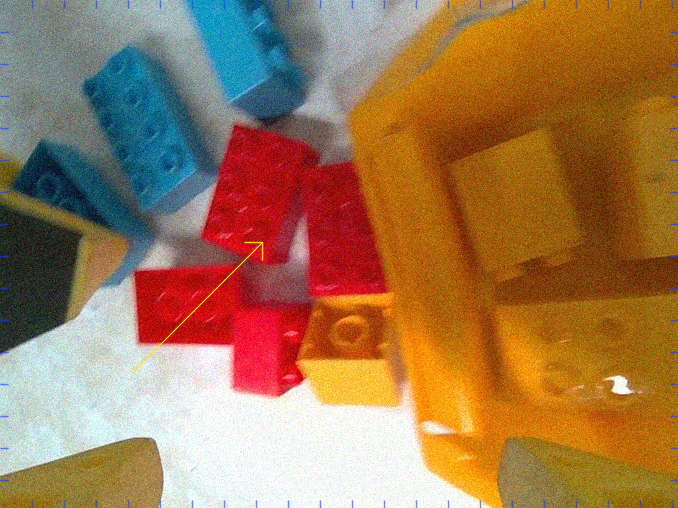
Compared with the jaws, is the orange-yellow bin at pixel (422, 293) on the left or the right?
Right

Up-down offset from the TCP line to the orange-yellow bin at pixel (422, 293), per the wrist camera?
1.1 cm up

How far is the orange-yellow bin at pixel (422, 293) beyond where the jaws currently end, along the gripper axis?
5.3 cm

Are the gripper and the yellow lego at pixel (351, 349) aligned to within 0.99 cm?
No

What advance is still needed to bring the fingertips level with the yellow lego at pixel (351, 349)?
7.0 cm

